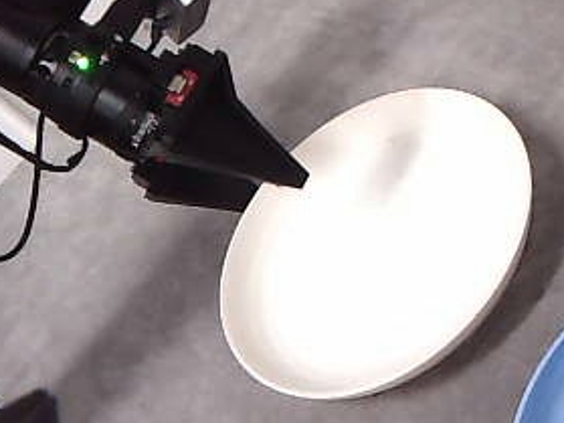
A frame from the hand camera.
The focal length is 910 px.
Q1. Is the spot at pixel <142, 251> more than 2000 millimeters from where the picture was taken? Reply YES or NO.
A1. NO.

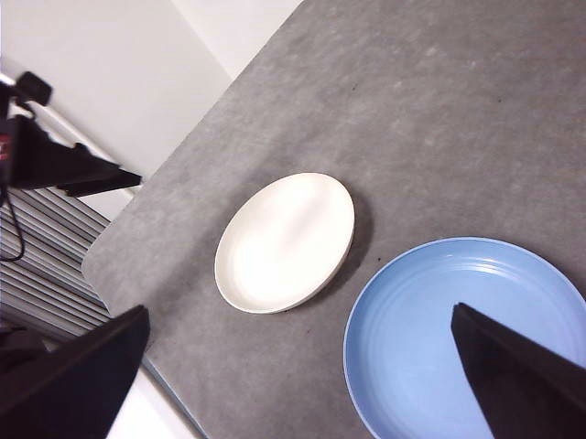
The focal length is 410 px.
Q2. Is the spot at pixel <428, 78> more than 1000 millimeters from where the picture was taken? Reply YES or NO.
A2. NO.

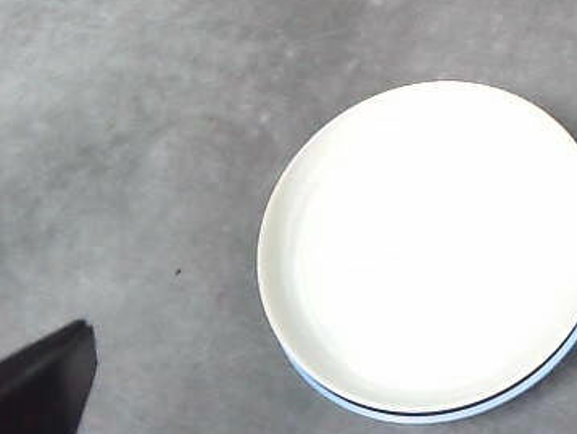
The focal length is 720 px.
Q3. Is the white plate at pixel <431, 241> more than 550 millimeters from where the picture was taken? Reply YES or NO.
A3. NO.

